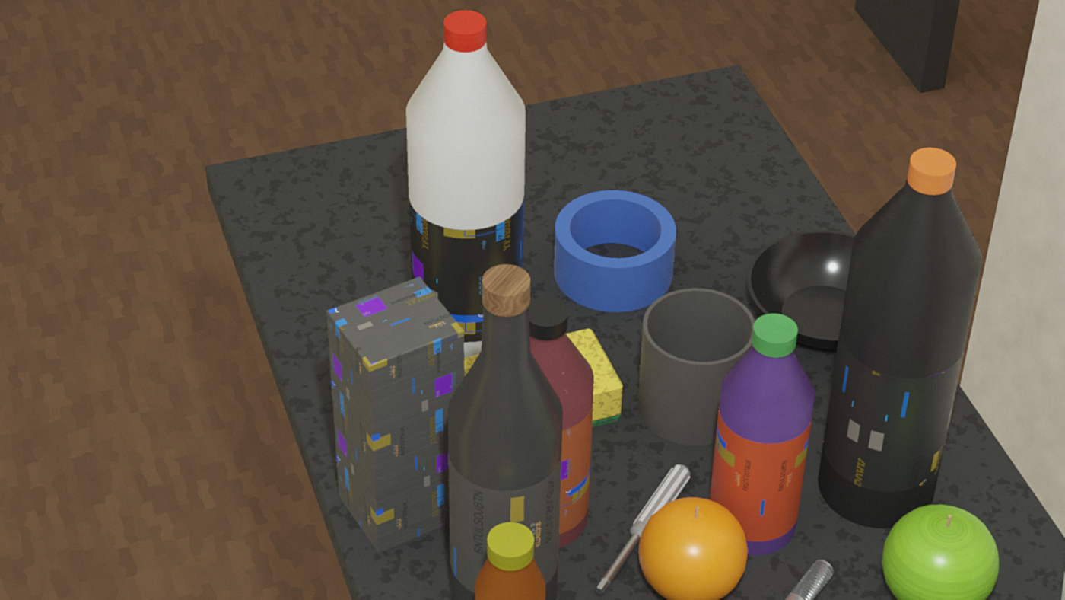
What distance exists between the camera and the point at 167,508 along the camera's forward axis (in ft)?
9.132

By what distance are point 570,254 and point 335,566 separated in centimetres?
108.5

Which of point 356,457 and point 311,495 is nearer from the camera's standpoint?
point 356,457

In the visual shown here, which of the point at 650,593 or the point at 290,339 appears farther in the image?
the point at 290,339

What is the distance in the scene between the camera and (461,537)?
1449 mm

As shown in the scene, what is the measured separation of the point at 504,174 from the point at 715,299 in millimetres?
203

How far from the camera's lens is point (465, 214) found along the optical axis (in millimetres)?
1578

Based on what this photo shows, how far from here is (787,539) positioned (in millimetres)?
1563

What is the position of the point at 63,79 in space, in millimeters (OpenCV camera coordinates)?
(-768, -361, 3483)

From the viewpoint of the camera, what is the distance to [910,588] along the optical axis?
1.480 m

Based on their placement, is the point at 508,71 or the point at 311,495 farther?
the point at 508,71

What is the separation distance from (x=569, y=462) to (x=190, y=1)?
2324mm

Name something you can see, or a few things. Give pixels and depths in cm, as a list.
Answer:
- bottle (503,440): 137.1 cm
- bolt (812,582): 151.5 cm

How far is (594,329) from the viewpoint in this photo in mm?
1737

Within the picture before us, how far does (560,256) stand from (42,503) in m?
1.266

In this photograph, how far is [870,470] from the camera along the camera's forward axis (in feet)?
5.059

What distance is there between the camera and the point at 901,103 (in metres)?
3.467

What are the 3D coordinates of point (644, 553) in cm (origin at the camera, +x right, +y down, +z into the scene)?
(7.9, 17.9, 149.8)
